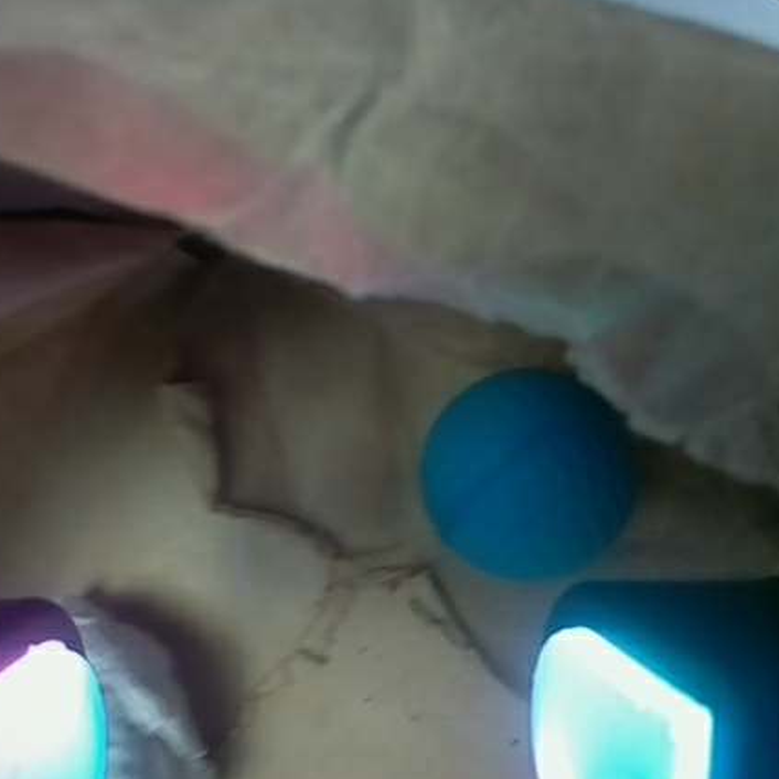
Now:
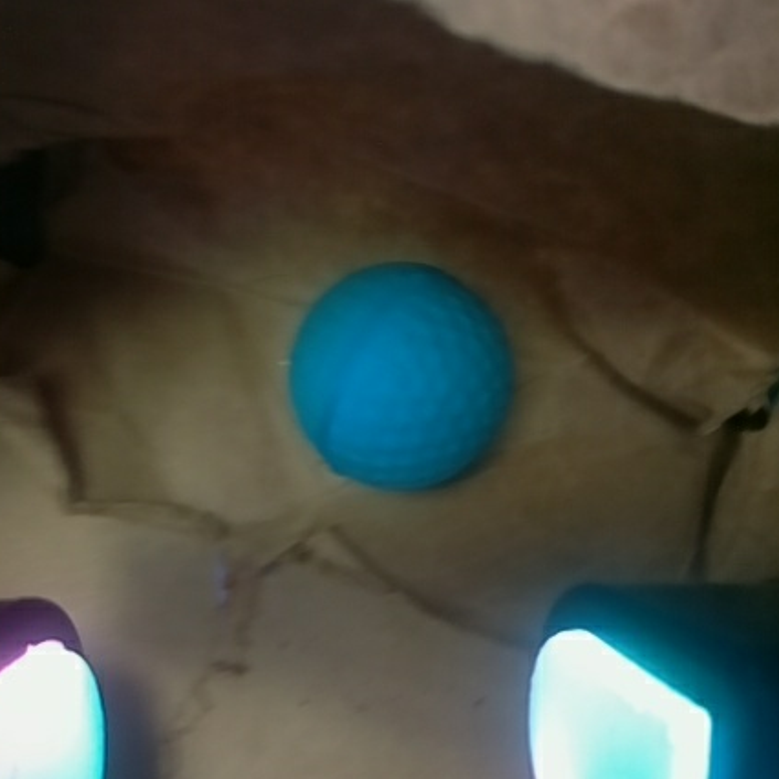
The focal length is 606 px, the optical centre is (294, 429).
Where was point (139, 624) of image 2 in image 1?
[248, 601]
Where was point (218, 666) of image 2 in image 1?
[305, 652]
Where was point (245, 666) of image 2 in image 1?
[327, 658]
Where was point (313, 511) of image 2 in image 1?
[417, 548]
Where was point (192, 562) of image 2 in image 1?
[303, 563]
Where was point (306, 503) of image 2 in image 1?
[412, 540]
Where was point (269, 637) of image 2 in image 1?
[353, 641]
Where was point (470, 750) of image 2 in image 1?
[494, 775]
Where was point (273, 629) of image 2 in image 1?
[357, 636]
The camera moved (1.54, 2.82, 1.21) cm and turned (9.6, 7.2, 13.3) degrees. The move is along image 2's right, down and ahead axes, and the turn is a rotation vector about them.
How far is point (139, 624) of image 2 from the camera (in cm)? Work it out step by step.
In image 1: (248, 601)
Lens distortion: small
Corrected for the turn = (248, 601) rotated by (-9.6, -7.2, -13.3) degrees = (222, 736)
Disparity in y = 736 - 624 = 112 px
Pixels from centre = 736 - 429 = 307 px
Depth = (focal length · move down - pixels from centre · move ahead) / disparity = (606 · 2.82 - 307 · 1.21) / 112 = (1708.92 - 371.47) / 112 = 1337.45 / 112 = 11.9 cm
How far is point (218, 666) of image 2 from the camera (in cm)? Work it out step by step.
In image 1: (305, 652)
Lens distortion: small
Corrected for the turn = (305, 652) rotated by (-9.6, -7.2, -13.3) degrees = (295, 775)
Disparity in y = 775 - 666 = 109 px
Pixels from centre = 775 - 429 = 346 px
Depth = (focal length · move down - pixels from centre · move ahead) / disparity = (606 · 2.82 - 346 · 1.21) / 109 = (1708.92 - 418.66) / 109 = 1290.26 / 109 = 11.8 cm
